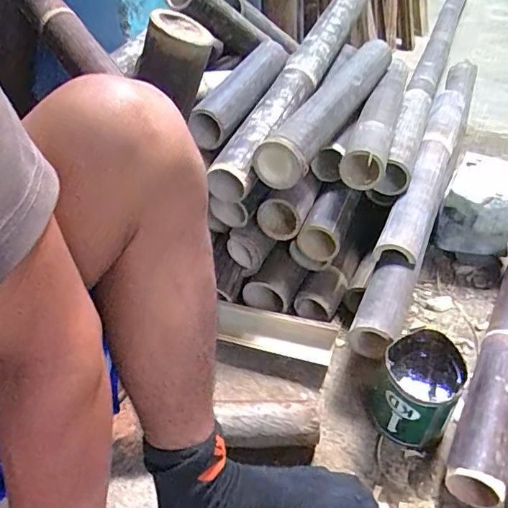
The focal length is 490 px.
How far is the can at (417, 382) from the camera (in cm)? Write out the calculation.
Endpoints: (442, 333), (392, 441)
Physical span ≈ 15.4 cm
Span in pixels = √((442 − 392)² + (441 − 333)²) = 119 px
Distance from the camera = focal length × physical span ÷ span in pixels = 490 × 15.4 ÷ 119 = 63.4 cm
